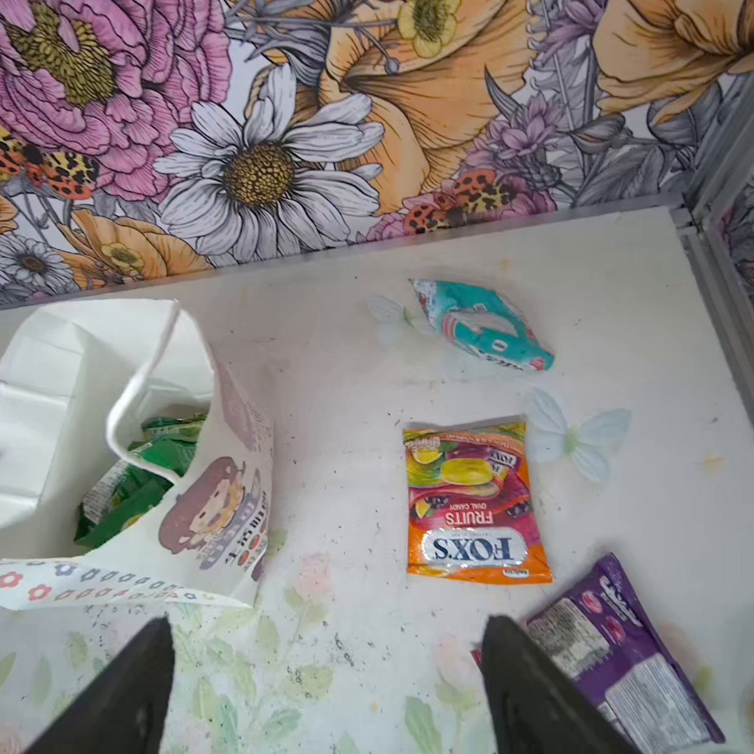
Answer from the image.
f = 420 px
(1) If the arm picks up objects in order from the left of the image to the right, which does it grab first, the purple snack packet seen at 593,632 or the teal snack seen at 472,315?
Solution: The teal snack.
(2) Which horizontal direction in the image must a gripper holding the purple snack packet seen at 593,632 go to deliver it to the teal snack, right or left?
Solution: Left.
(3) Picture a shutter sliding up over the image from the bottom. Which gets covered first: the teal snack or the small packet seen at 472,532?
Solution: The small packet.
